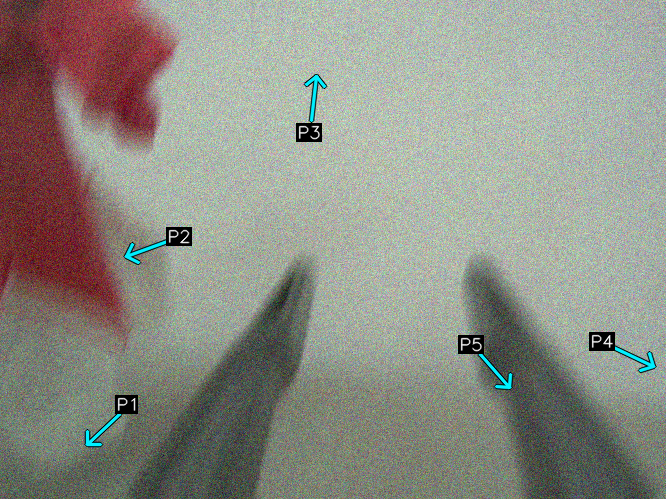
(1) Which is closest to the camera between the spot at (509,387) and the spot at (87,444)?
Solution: That would be the spot at (509,387).
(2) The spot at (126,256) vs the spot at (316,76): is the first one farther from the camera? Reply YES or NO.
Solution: NO
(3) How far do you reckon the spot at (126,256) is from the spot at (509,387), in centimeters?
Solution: ~34.2 cm
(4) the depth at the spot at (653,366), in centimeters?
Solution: Looks like 52.6 cm.
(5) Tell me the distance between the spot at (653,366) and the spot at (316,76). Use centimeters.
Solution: I get 69.8 cm.
